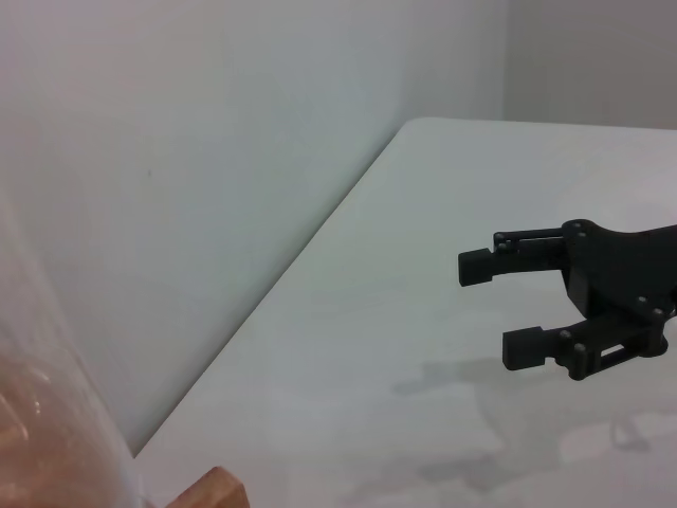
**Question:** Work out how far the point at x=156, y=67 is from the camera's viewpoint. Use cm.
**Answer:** 39.3

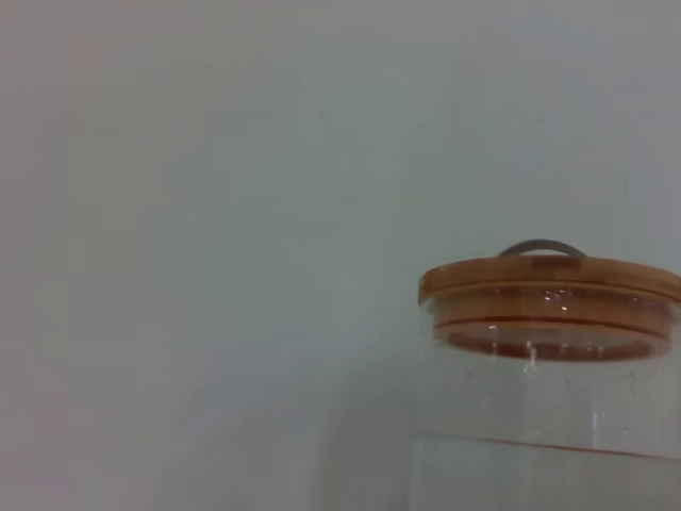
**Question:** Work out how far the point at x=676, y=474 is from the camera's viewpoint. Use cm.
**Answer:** 32.3

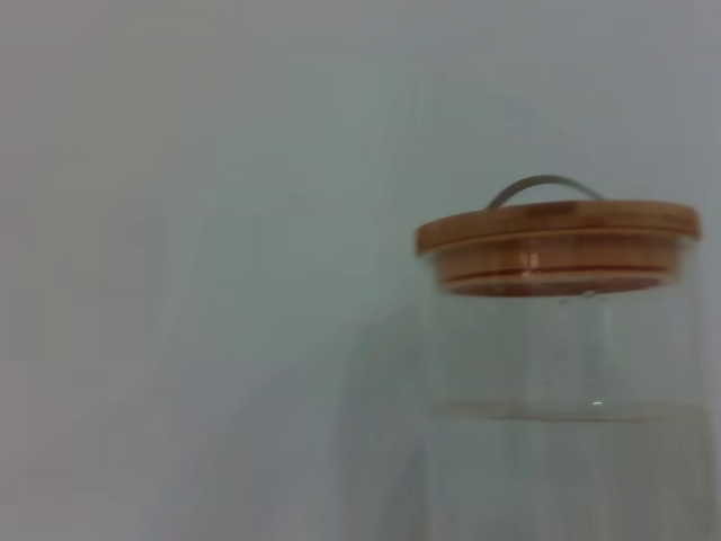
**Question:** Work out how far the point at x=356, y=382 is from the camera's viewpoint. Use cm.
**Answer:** 46.9

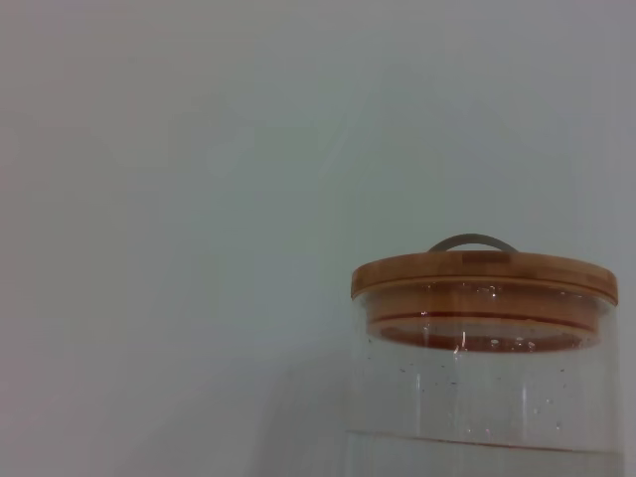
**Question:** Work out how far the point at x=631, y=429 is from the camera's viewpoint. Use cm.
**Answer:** 49.7

